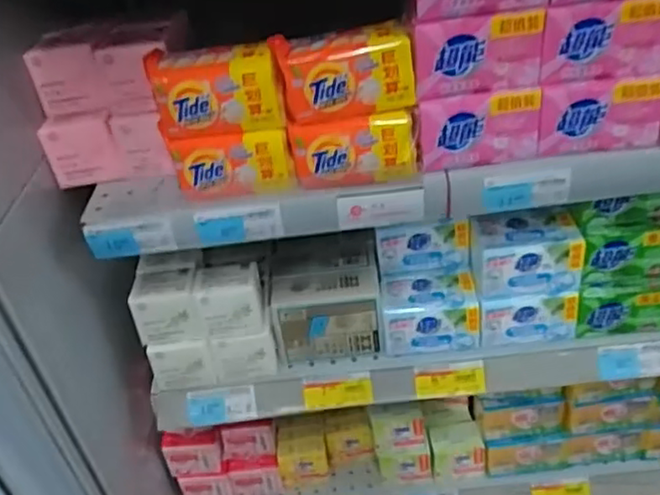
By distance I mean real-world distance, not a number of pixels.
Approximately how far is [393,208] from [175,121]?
8.29 inches

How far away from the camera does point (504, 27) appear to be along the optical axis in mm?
550

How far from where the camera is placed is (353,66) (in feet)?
1.80

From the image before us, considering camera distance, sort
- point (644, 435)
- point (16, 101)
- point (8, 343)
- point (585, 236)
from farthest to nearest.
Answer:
1. point (644, 435)
2. point (585, 236)
3. point (16, 101)
4. point (8, 343)

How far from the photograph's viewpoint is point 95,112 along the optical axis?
631 mm

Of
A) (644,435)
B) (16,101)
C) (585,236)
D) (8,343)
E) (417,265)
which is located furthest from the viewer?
(644,435)

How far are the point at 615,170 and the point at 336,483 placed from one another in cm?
57.1

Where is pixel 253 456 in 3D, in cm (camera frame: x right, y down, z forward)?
(-10.5, 28.5, 89.4)

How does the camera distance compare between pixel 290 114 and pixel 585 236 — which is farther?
pixel 585 236

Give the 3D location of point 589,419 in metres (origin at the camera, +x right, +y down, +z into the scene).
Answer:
(0.338, 0.223, 0.853)

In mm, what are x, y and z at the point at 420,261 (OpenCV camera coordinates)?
(107, 16, 778)

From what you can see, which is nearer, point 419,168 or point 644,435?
point 419,168

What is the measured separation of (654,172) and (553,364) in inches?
11.14

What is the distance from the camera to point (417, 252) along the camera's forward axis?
0.77 m

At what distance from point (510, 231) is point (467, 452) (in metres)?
0.34

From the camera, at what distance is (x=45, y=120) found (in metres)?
0.64

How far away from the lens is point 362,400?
2.520 ft

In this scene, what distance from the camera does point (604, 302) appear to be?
0.73 meters

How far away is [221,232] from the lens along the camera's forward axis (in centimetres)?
60.9

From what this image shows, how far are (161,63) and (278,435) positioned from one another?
1.809ft

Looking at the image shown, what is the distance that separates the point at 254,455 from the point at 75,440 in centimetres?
29.8

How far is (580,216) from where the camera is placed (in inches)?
27.58

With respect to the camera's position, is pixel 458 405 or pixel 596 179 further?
pixel 458 405
